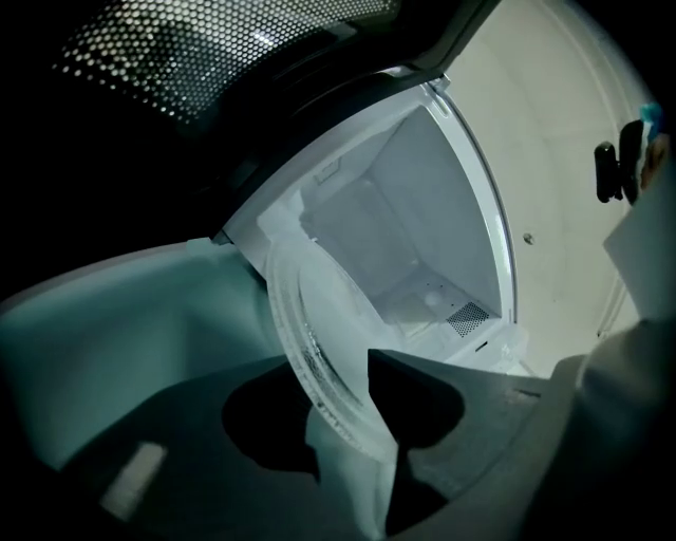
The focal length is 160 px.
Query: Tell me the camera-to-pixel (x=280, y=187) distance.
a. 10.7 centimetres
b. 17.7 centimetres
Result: a.
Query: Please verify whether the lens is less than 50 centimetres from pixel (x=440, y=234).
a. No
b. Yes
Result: b.
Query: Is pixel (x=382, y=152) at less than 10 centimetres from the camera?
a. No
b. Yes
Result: a.
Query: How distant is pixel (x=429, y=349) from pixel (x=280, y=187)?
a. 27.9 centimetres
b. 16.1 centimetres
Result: a.
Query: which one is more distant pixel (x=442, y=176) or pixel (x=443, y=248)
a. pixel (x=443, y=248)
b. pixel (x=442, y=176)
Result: a.
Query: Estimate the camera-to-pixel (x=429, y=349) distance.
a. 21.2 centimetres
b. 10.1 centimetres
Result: a.
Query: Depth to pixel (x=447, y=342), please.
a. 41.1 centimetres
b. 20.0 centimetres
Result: b.
